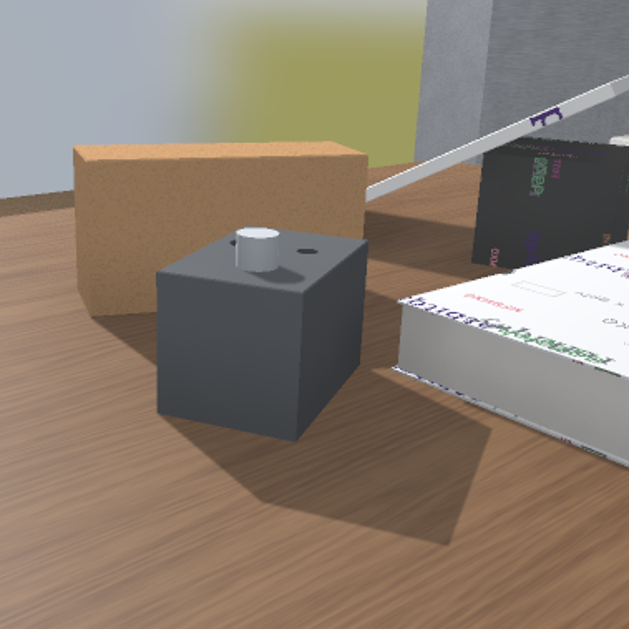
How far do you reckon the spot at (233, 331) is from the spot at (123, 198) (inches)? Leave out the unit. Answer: 5.1
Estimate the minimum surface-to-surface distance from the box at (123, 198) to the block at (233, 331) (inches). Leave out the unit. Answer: 1.9
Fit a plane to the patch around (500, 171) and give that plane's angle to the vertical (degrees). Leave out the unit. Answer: 0
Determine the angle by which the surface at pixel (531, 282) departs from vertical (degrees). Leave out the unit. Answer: 90
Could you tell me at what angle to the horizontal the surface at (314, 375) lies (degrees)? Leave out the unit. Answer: 90
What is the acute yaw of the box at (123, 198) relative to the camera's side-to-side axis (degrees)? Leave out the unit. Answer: 22
